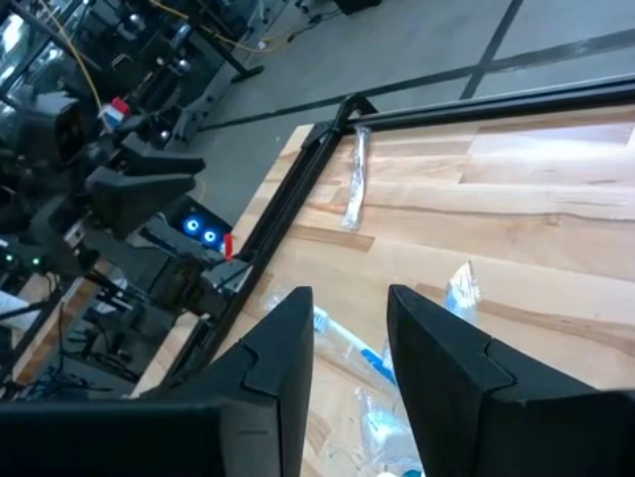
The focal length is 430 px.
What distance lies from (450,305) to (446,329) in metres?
0.37

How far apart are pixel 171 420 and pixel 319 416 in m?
0.47

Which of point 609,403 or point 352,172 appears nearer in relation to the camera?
point 609,403

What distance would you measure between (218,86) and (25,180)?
4.88 m

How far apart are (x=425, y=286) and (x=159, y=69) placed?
423.0 centimetres

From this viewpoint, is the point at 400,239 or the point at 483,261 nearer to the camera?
the point at 483,261

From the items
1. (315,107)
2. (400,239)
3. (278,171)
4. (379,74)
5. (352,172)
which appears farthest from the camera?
(315,107)

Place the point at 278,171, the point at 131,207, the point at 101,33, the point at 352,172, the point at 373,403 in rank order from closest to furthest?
the point at 131,207
the point at 373,403
the point at 352,172
the point at 278,171
the point at 101,33

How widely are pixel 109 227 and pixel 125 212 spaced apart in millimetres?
20

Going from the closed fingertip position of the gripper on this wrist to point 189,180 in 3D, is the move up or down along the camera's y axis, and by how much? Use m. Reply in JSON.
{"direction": "up", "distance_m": 0.066}

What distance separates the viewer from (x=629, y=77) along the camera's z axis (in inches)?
16.21

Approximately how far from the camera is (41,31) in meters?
3.74

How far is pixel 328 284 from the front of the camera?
1.900 ft

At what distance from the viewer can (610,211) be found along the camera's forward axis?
1.220ft

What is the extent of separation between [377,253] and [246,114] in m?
3.82

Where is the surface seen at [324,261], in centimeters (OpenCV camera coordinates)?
(1.0, 3.3, 61.1)

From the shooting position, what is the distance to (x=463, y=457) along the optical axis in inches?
2.62

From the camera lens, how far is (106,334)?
5.566 ft

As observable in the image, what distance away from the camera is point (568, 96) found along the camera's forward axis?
44.8 centimetres

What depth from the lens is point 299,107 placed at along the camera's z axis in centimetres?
334.8

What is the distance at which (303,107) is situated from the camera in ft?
10.79

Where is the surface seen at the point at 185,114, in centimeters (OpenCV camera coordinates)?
(-143.0, -134.3, 465.5)

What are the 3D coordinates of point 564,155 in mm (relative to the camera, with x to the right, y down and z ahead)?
(251, -84, 435)

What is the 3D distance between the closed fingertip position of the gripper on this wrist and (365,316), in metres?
0.40

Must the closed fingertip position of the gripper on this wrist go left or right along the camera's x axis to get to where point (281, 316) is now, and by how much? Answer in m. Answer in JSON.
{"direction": "left", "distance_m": 0.018}

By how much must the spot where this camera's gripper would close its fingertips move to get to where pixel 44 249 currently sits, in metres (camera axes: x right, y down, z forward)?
(-0.213, -0.009, 0.207)
